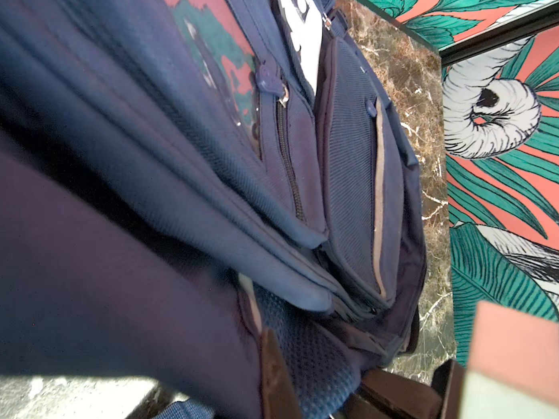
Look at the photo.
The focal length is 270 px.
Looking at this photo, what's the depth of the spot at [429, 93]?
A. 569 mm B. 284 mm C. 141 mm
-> A
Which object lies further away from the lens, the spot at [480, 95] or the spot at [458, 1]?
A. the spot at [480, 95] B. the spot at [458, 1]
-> A
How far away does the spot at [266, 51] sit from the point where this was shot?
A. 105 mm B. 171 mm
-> B
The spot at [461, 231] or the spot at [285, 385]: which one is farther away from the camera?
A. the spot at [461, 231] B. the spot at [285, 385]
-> A
